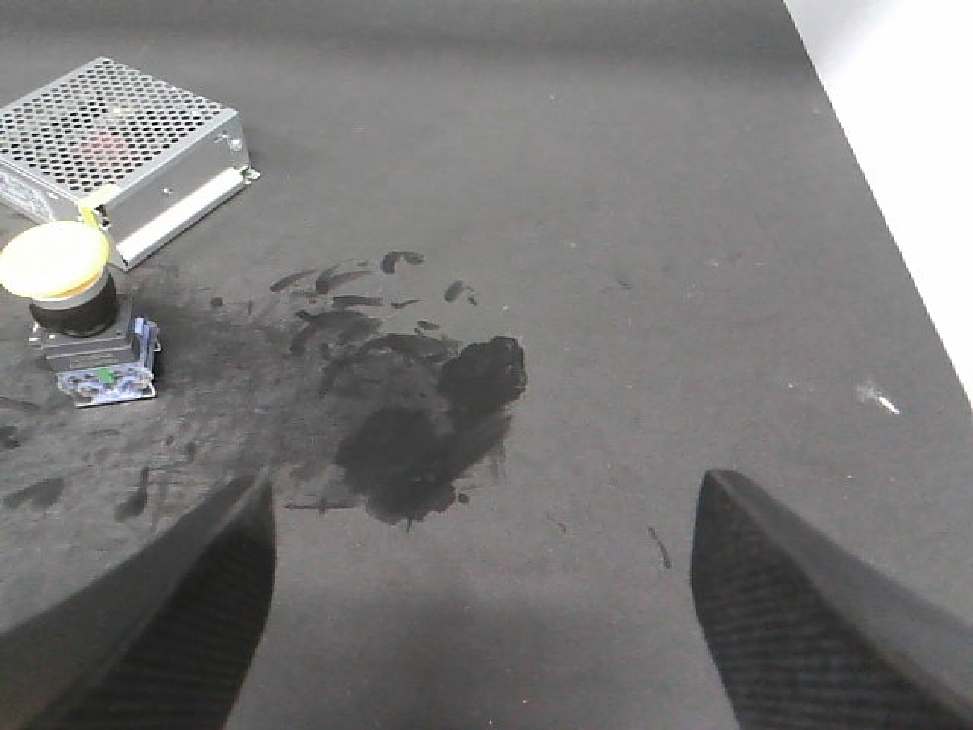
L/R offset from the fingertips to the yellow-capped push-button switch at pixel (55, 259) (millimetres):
158 left
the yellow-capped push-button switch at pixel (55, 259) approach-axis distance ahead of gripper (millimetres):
174
